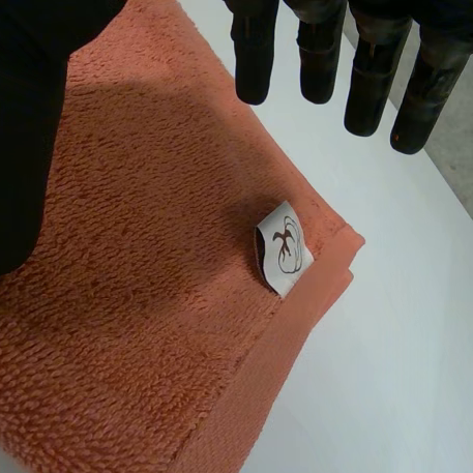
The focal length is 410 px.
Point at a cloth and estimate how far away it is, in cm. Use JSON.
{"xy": [118, 309], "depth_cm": 11.9}
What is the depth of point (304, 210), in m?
0.225
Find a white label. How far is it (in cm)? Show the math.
Position in the image: (283, 254)
Endpoints: (268, 215), (294, 284)
Size in the image = sqrt((294 - 268)^2 + (284 - 215)^2) = 74 px
True size ≈ 3.4 cm
Distance from the camera = focal length * true size / size in the image = 410 * 3.4 / 74 = 18.8 cm
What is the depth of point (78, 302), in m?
0.111
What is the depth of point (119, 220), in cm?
13.5
